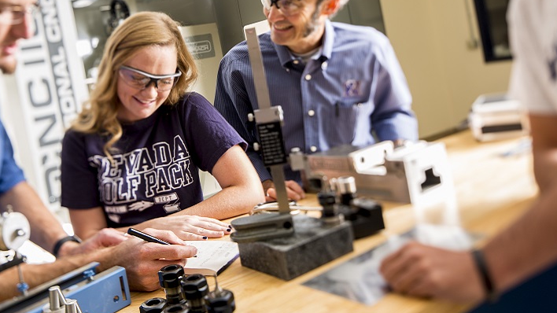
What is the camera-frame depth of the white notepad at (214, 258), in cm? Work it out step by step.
Edges: (187, 259), (236, 259)
True size parallel to the image plane: about 13.9 cm
Size in the image = 236 - 187 = 49 px
Focal length: about 560 px
Depth = focal length * true size / size in the image = 560 * 13.9 / 49 = 158.9 cm
